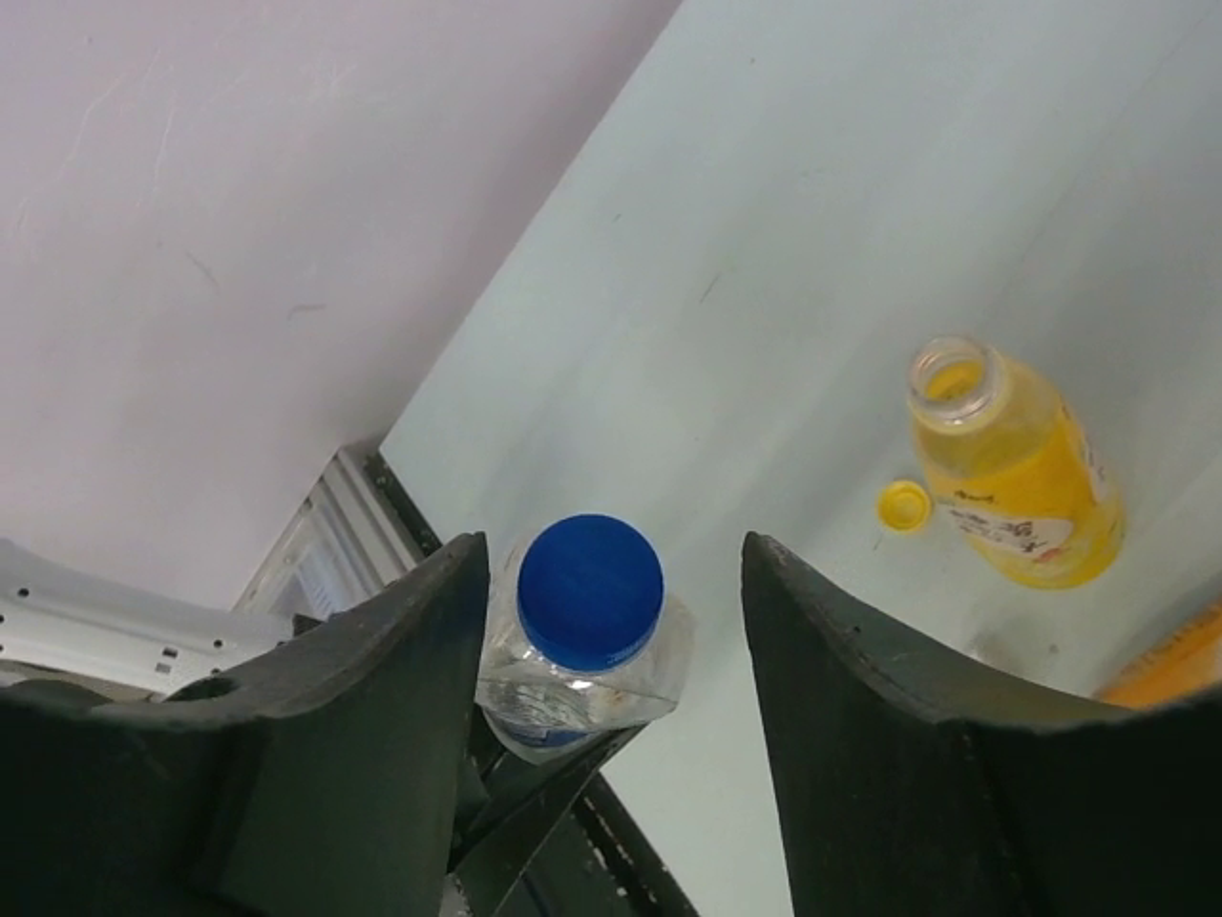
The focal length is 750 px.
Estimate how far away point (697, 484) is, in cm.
53.1
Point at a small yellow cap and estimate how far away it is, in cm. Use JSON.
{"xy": [905, 507], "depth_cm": 43.6}
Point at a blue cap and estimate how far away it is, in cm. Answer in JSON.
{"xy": [592, 591], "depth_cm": 14.9}
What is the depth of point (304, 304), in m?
0.712
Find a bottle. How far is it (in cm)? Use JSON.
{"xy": [1016, 472], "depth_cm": 25.3}
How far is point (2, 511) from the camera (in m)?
0.661
